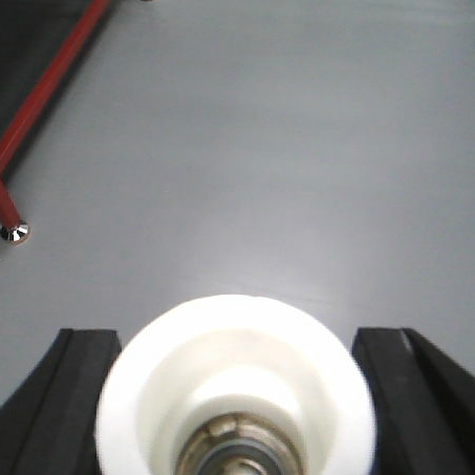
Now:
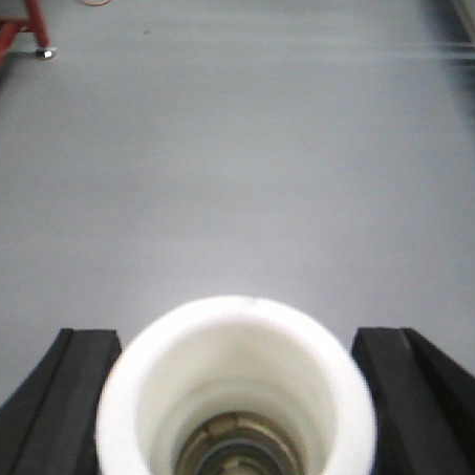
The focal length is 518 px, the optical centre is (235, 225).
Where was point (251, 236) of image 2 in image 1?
[321, 165]
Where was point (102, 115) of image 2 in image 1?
[192, 53]
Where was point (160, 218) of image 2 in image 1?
[241, 142]
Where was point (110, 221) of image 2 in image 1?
[196, 141]
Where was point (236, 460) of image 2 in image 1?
moved
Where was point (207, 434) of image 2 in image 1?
moved
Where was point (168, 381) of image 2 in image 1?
moved
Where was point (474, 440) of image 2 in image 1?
on the gripper
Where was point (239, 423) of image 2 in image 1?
moved
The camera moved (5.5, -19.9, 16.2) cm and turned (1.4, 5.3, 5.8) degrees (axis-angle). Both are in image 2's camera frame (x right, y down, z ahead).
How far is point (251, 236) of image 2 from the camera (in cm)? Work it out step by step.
Match in image 1: (321, 165)
Lens distortion: small
Corrected for the turn = (321, 165) rotated by (-1.4, -5.3, -5.8) degrees = (267, 172)
Parallax in y = 172 - 236 = -64 px
Pixels from centre = 172 - 225 = -53 px
Depth = (focal length * move down - pixels from centre * move ahead) / parallax = (518 * (-19.9) - (-53) * 16.2) / (-64) = (-10308.2 - (-858.6)) / (-64) = -9449.6 / (-64) = 147.7 cm
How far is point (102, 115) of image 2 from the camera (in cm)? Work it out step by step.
Match in image 1: (192, 53)
Lens distortion: small
Corrected for the turn = (192, 53) rotated by (-1.4, -5.3, -5.8) degrees = (127, 72)
Parallax in y = 72 - 115 = -43 px
Pixels from centre = 72 - 225 = -153 px
Depth = (focal length * move down - pixels from centre * move ahead) / parallax = (518 * (-19.9) - (-153) * 16.2) / (-43) = (-10308.2 - (-2478.6)) / (-43) = -7829.6 / (-43) = 182.1 cm
